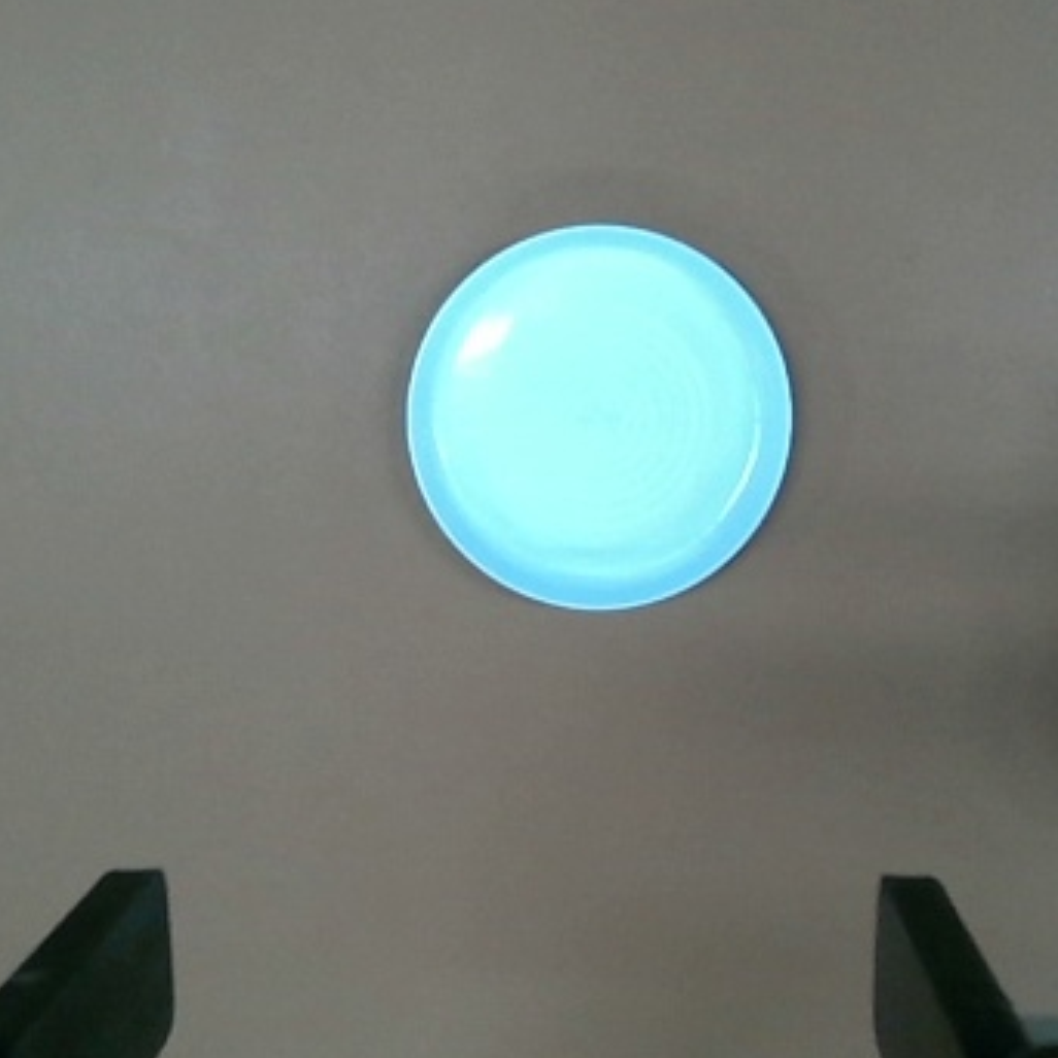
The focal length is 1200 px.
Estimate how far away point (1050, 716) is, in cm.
61.1
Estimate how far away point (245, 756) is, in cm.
61.2
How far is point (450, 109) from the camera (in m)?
0.58
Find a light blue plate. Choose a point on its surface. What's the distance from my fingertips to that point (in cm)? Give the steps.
Where the fingertips would meet: at (522, 942), depth ≈ 16.4 cm
Light blue plate: at (598, 385), depth ≈ 59.2 cm
Ahead = object depth - fingertip depth = 59.2 - 16.4 = 42.8 cm
Right of the fingertips ≈ 1.1 cm
Down from the fingertips ≈ -11.4 cm
Total distance = √(ahead² + right² + down²) = √(42.8² + 1.1² + (-11.4)²) = 44.3 cm
